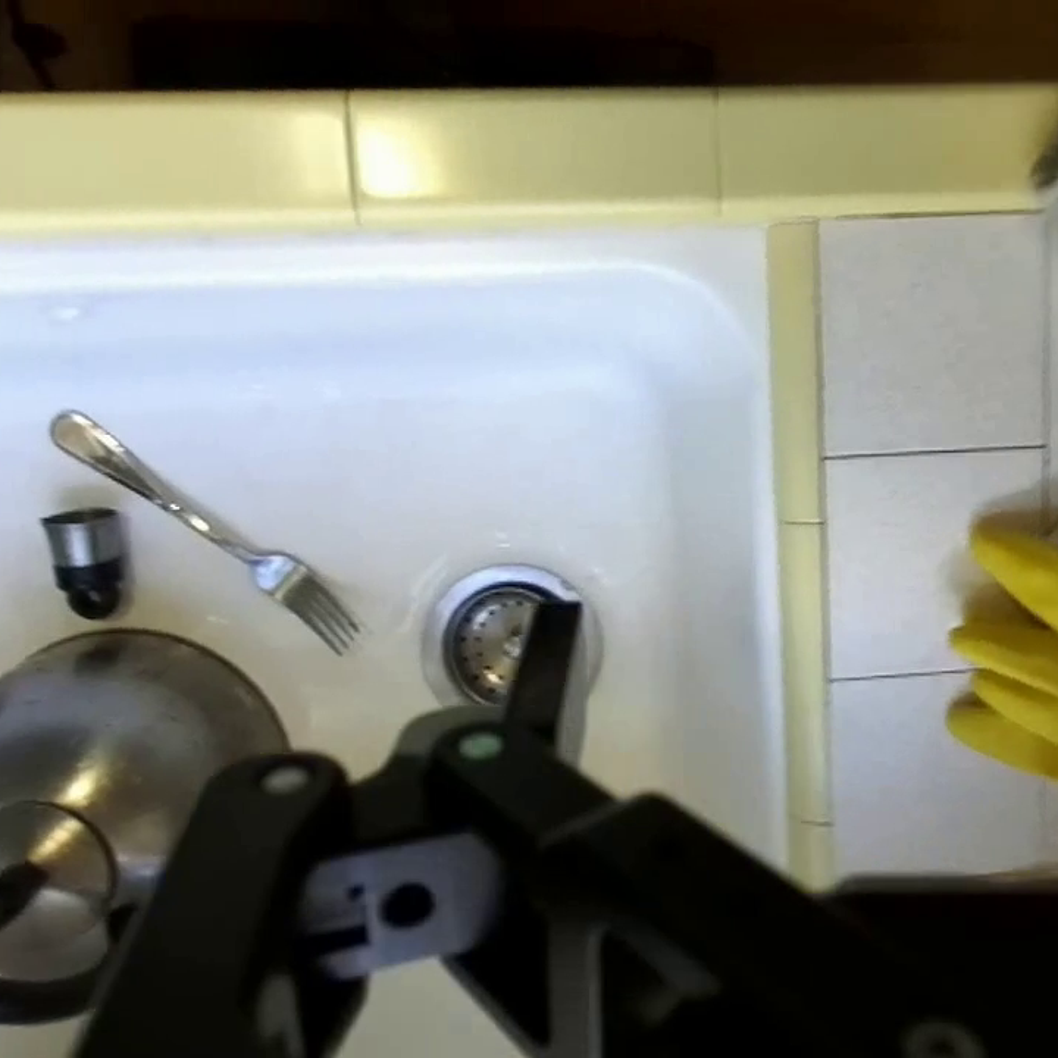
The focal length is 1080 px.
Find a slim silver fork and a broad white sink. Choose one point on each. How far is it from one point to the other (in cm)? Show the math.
Slim silver fork: at (193, 513), depth ≈ 63.6 cm
Broad white sink: at (306, 353), depth ≈ 61.7 cm
Difference in the image plane ≈ 11.7 cm
Depth difference = 63.6 - 61.7 = 1.9 cm
Straight-line distance = sqrt(difference in the image plane^2 + depth difference^2) = sqrt(11.7^2 + 1.9^2) = 11.9 cm
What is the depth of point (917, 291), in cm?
44.2
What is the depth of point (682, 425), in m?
0.58
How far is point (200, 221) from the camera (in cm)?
42.6
